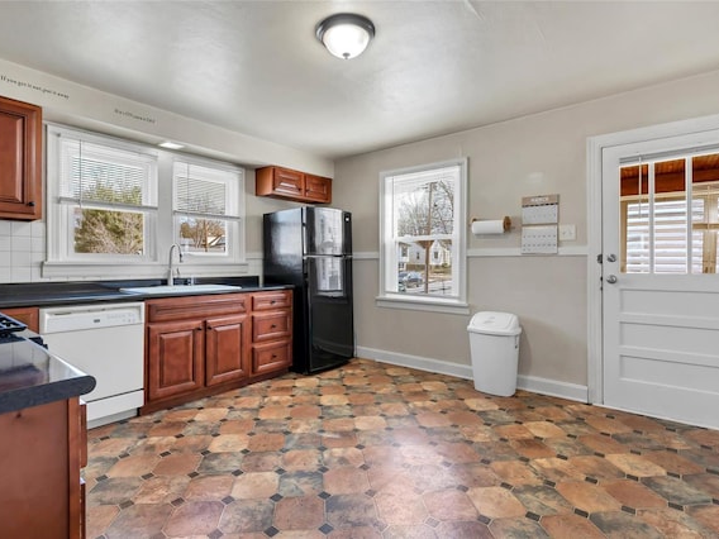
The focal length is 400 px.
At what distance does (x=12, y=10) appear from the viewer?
1962mm

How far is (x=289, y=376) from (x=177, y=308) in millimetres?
1307

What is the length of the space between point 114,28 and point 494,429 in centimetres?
322

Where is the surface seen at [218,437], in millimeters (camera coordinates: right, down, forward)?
(-886, 1050, 2499)

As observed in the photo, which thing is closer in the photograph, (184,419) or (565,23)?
(565,23)

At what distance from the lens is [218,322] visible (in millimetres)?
3303

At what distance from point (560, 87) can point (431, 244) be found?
5.82 ft

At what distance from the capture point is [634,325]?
9.76ft

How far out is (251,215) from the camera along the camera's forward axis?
14.1 ft

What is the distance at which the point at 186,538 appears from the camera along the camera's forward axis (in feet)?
5.23

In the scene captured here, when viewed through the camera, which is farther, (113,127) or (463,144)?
(463,144)

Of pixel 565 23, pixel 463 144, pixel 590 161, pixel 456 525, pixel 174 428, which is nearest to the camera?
pixel 456 525

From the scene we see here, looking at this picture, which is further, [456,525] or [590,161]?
[590,161]

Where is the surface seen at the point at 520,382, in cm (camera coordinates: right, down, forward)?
(138, 97, 347)

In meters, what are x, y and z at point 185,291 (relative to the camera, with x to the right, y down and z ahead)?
(-1.38, 0.18, 3.16)

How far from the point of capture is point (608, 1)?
1.94 m

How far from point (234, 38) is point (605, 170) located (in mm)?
2749

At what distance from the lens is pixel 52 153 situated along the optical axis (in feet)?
9.49

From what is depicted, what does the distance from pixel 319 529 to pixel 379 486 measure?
1.35 feet

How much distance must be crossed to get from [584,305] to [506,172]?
4.21ft

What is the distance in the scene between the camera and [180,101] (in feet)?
9.94

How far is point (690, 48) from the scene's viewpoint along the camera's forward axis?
2.38 m

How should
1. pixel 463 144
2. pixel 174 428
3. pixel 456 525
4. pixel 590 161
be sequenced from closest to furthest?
pixel 456 525 → pixel 174 428 → pixel 590 161 → pixel 463 144
